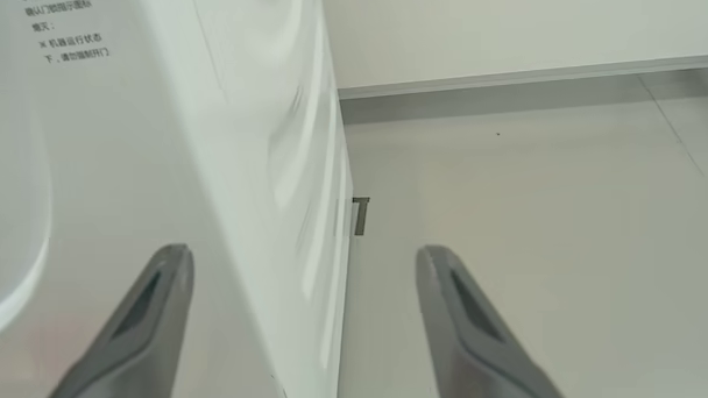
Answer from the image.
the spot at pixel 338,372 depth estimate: 53.7 centimeters
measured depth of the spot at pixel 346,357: 58.8 centimeters
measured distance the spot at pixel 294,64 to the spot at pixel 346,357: 30.1 centimeters
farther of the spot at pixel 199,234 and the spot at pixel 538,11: the spot at pixel 538,11
